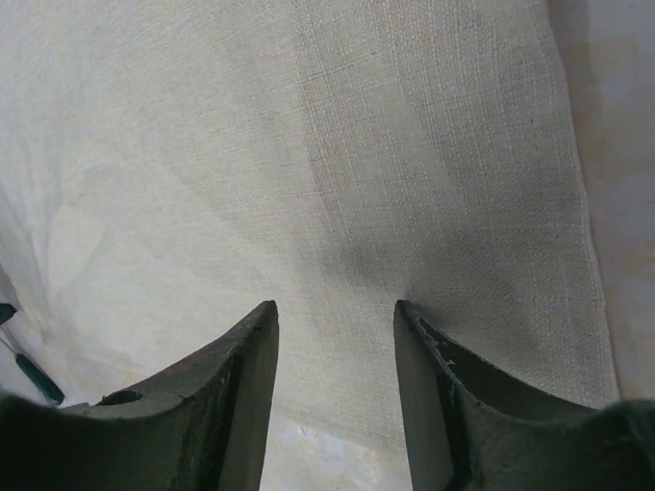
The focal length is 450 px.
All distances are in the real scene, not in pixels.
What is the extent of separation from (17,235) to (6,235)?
2.9 centimetres

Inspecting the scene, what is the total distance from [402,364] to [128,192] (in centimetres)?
17.7

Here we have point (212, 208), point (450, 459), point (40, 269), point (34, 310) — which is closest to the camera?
point (450, 459)

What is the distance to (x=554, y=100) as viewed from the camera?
0.10 metres

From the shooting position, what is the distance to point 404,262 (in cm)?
14.6

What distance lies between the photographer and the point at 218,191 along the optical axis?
0.19 metres

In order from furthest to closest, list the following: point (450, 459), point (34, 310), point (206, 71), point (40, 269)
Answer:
1. point (34, 310)
2. point (40, 269)
3. point (206, 71)
4. point (450, 459)

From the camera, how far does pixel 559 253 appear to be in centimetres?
11.3

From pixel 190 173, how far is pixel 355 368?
110 mm

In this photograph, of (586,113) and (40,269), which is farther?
(40,269)

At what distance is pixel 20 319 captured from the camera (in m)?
0.50

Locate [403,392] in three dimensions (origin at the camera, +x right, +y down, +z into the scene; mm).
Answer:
(22, 42, 127)

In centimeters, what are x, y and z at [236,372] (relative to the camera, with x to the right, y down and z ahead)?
(-1.8, 2.6, 9.1)

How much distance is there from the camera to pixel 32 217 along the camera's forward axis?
0.34 m

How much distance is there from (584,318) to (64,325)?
1.374ft

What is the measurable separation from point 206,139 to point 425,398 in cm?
13.5

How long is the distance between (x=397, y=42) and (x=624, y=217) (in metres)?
0.07

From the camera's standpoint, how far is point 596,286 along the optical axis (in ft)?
0.36

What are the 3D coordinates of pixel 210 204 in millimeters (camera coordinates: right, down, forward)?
(-50, -18, 198)

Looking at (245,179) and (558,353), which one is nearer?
(558,353)

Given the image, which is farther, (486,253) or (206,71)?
(206,71)

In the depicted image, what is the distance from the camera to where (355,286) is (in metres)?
0.16

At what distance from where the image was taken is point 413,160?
129 millimetres
